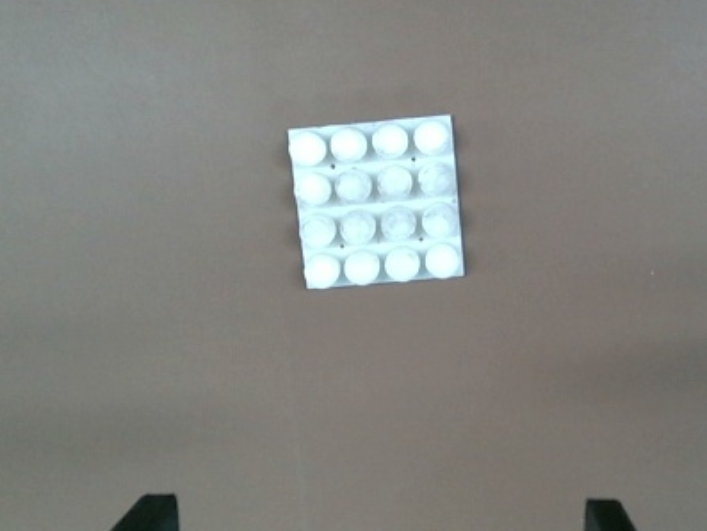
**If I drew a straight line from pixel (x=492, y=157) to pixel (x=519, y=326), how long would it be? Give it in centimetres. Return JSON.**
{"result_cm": 14.0}

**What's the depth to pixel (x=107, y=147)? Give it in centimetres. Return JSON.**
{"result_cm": 57.0}

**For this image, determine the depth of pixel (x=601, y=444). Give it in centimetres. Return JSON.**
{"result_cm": 56.4}

